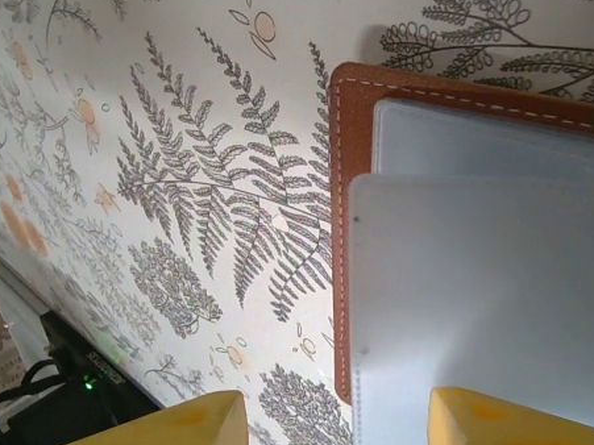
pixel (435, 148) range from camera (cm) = 9
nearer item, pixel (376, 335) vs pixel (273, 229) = pixel (376, 335)
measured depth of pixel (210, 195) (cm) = 18
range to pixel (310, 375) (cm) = 19
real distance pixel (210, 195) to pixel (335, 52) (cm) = 8
